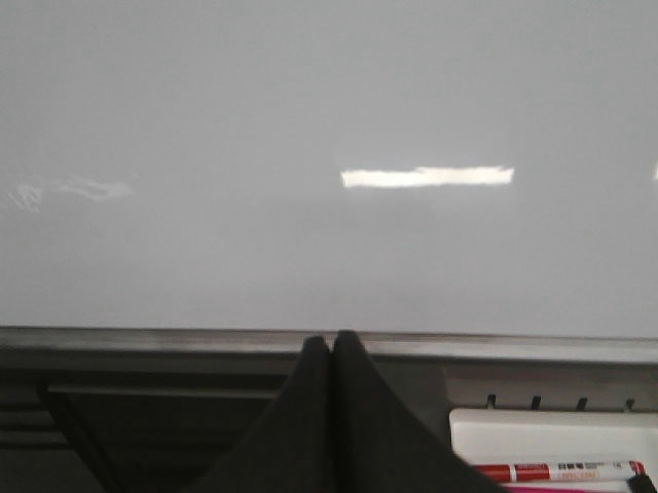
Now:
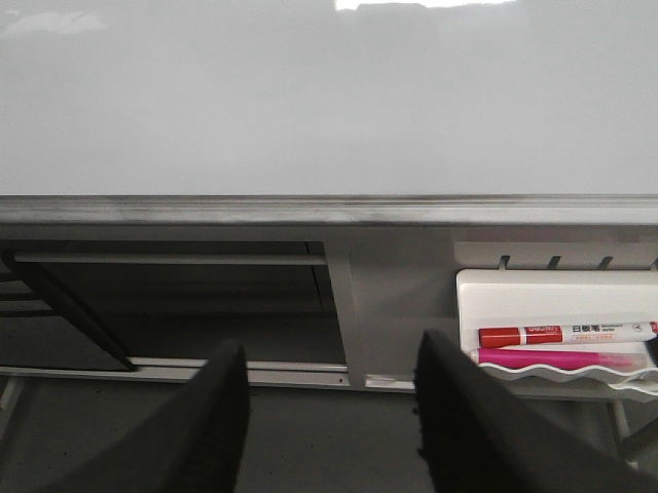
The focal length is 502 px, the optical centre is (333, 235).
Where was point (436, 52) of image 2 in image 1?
[418, 223]
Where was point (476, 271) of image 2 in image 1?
[467, 410]
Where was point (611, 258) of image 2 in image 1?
[586, 399]
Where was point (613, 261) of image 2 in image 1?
[589, 402]
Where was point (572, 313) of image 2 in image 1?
[557, 452]
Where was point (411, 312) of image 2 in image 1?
hidden
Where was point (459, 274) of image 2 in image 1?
[451, 413]
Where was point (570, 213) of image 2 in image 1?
[535, 350]
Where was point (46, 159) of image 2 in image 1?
[106, 297]
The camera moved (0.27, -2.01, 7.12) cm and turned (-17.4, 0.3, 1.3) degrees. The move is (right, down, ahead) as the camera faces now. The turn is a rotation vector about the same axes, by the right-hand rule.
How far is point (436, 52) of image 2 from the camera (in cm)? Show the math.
Same point in image 1: (418, 223)
Lens distortion: small
With the camera's turn undone = (418, 223) rotated by (17.4, -0.3, -1.3) degrees = (418, 62)
Shift in x = 418 - 436 = -18 px
Pixels from centre = 418 - 333 = 85 px
Depth = (focal length · move right - pixels from centre · move ahead) / shift = (502 · 0.27 - 85 · 7.12) / (-18) = (135.54 - 605.2) / (-18) = -469.66 / (-18) = 26.1 cm
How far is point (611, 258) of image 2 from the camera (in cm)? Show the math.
Same point in image 1: (586, 399)
Lens distortion: small
With the camera's turn undone = (586, 399) rotated by (17.4, -0.3, -1.3) degrees = (573, 236)
Shift in x = 573 - 611 = -38 px
Pixels from centre = 573 - 333 = 240 px
Depth = (focal length · move right - pixels from centre · move ahead) / shift = (502 · 0.27 - 240 · 7.12) / (-38) = (135.54 - 1708.8) / (-38) = -1573.26 / (-38) = 41.4 cm
